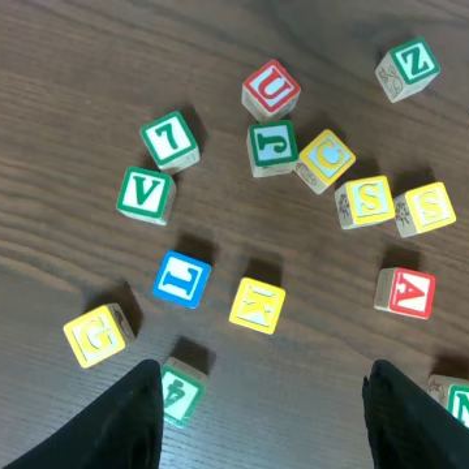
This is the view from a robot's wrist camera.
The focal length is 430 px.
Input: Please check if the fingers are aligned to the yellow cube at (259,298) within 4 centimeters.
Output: No.
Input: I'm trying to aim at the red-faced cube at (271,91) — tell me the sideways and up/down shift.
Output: 0.8 centimeters to the right, then 3.2 centimeters up.
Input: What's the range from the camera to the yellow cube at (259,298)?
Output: Approximately 27.4 centimeters.
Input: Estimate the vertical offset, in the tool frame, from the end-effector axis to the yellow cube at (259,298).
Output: 8.5 centimeters down.
